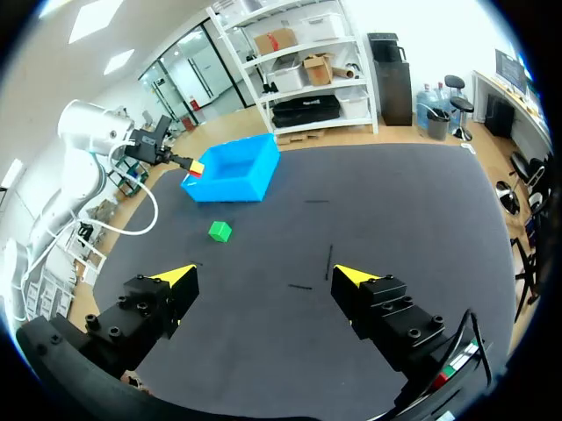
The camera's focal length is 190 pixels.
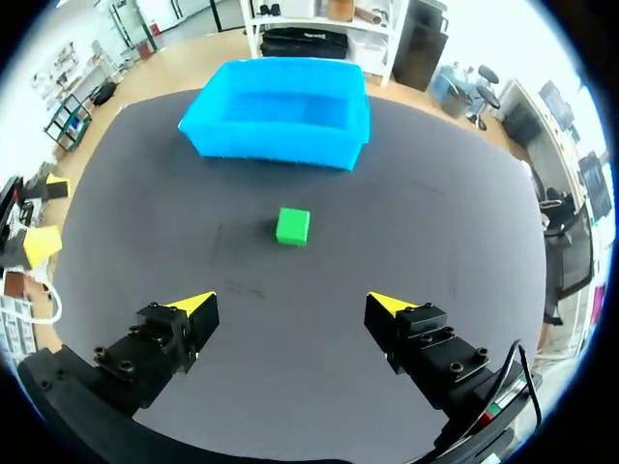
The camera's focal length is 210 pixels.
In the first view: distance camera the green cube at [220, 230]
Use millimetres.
352
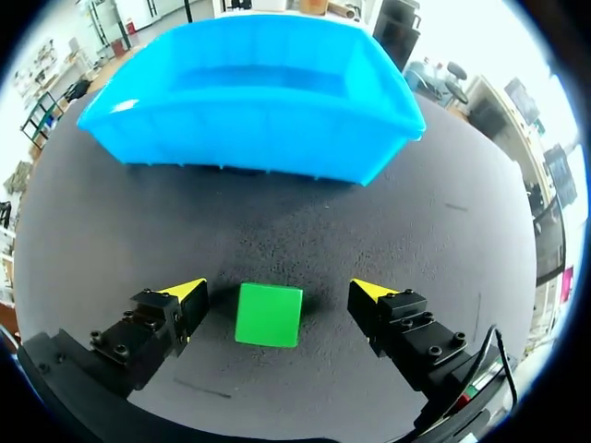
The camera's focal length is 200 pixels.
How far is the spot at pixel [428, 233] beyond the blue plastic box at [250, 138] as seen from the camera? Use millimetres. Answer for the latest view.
27
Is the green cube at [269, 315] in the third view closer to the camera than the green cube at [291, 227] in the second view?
Yes
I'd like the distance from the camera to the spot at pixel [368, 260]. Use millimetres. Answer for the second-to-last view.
217
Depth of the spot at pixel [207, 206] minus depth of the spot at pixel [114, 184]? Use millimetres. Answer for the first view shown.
-2812
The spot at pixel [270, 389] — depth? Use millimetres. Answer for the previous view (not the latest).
172
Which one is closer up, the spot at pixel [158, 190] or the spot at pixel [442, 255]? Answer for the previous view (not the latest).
spot at pixel [442, 255]
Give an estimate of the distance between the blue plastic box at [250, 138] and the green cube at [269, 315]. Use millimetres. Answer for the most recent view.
91
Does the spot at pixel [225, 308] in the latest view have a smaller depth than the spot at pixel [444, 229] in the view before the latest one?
Yes
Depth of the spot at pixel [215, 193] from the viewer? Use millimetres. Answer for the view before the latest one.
247
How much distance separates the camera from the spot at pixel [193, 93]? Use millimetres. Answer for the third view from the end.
3516
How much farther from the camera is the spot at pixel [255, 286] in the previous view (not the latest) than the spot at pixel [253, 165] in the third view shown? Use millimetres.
82
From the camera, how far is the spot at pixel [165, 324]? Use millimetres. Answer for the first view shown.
67
